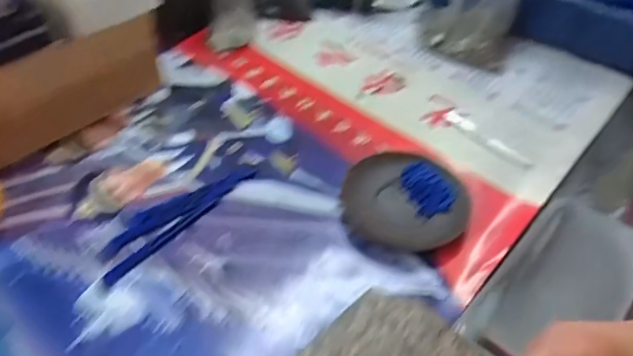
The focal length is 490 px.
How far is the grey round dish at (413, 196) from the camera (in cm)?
45.3
